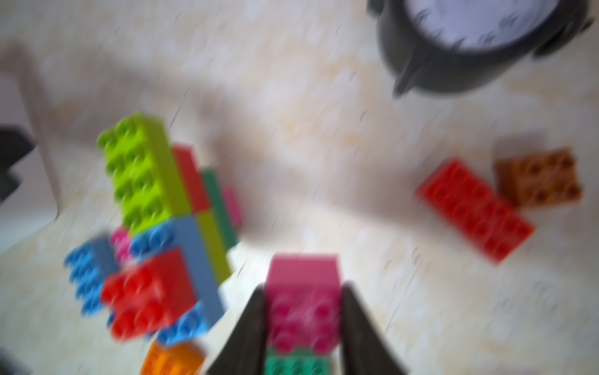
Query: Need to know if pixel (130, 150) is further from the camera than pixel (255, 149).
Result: No.
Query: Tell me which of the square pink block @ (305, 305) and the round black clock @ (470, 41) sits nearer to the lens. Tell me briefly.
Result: Going with the square pink block.
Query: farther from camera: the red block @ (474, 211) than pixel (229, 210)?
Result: No.
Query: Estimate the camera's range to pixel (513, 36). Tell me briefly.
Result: It's 12.5 cm away.
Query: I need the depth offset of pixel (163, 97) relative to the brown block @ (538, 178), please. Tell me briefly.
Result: Estimated 8.2 cm.
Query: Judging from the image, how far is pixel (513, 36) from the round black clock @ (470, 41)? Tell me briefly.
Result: I'd say 2.1 cm.
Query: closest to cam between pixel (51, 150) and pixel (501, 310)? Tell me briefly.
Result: Pixel (501, 310), it seems.
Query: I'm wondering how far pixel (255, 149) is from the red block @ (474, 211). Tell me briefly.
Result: Approximately 17.3 cm.
